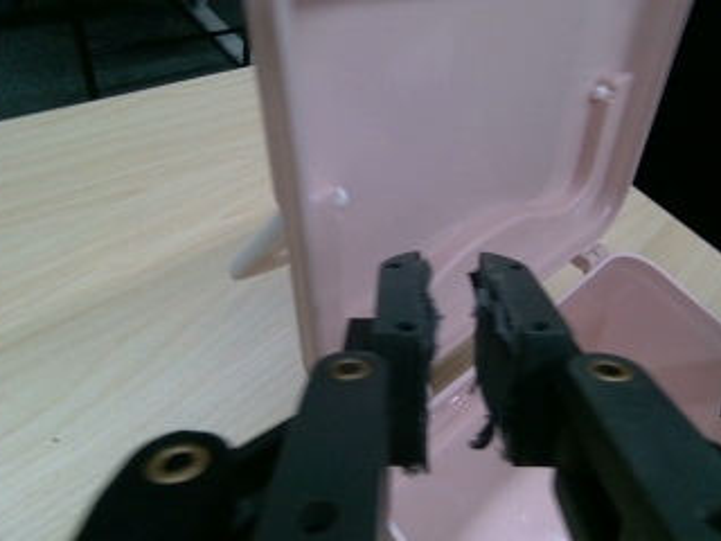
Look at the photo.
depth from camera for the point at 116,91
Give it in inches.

That's 55.8 inches.

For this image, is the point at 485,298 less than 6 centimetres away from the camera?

No.

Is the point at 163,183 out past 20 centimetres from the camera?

Yes.

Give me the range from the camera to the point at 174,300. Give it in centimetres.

The point at 174,300 sits about 34.3 centimetres away.

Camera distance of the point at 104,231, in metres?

I'd say 0.367 metres.

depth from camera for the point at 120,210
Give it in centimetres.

Looks like 38.1 centimetres.

